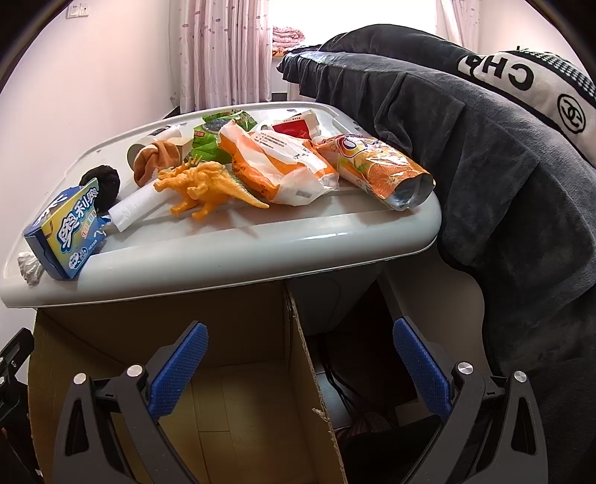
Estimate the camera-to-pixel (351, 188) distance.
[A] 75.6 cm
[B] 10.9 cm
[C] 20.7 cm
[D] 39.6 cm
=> C
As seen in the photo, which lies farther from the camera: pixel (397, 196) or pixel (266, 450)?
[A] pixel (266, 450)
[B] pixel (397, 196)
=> A
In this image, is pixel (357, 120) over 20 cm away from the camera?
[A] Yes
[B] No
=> A
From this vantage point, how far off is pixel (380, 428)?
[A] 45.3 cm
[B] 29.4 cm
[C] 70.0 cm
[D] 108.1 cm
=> B
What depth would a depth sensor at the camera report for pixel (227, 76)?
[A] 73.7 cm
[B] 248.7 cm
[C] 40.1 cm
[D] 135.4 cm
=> D
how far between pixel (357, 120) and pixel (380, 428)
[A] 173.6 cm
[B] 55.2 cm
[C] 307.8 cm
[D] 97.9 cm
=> B
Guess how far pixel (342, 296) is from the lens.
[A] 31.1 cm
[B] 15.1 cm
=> A
